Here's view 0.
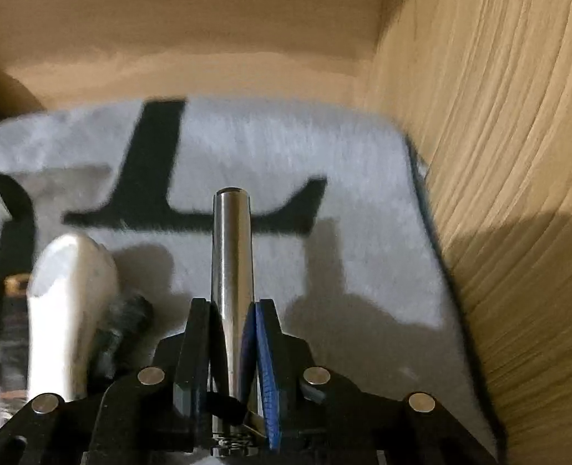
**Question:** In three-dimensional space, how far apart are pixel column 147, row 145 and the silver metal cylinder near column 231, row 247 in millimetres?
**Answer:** 170

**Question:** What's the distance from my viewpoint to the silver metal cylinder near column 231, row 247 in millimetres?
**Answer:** 119

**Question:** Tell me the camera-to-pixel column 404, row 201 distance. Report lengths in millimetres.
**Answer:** 224

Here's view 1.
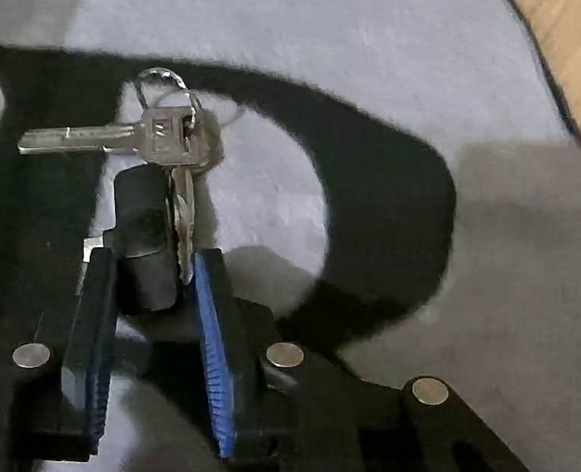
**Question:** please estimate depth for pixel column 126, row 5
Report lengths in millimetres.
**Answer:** 173

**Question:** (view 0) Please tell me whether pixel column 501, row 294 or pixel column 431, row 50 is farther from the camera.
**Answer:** pixel column 431, row 50

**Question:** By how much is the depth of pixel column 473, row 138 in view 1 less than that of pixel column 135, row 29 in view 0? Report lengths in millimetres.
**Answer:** 70

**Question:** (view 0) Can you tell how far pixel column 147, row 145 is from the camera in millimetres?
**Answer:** 245

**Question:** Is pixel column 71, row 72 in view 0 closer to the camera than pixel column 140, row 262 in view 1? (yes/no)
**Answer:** No

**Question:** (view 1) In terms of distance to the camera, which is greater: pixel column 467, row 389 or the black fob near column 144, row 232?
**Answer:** pixel column 467, row 389

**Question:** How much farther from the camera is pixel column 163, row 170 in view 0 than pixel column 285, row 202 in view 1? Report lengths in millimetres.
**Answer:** 69

